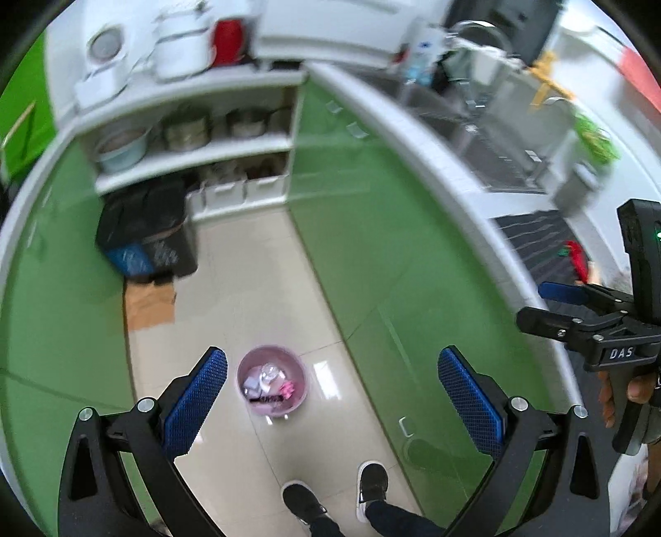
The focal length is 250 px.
1. How far back from the lens is the point at column 361, row 192, in centimetres? A rough figure will do. Answer in JSON.
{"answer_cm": 62}
2. Tell me the distance between the camera and the point at column 385, row 389. Use centimetres. A rough figure will do. Answer in JSON.
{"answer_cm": 76}
3. In this image, which is closer: the point at column 208, row 223 or the point at column 511, row 345? Answer in JSON.
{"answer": "point at column 511, row 345"}
4. Distance of the point at column 334, row 353 from the lens, in centimetres? A rough figure will do. Answer in JSON.
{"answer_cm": 101}
5. Please give distance of the point at column 334, row 353 from the point at column 219, row 286. Use centimetres. A rough figure will do. Answer in JSON.
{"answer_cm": 58}
6. Does the camera see the point at column 416, row 476 at a greater distance than the point at column 219, row 286? Answer in JSON.
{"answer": false}
7. Distance between the point at column 385, row 389 and the point at column 416, row 476 please
Use centimetres. A rough figure will do. Answer in JSON.
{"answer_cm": 39}
